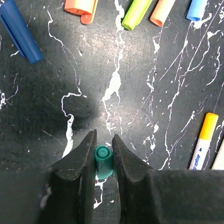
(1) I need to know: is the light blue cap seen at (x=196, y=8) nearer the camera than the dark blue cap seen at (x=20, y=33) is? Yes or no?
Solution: no
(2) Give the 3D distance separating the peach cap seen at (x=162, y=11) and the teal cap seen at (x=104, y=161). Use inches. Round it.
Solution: around 5 inches
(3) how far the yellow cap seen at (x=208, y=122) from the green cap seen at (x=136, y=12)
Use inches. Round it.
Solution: around 6 inches
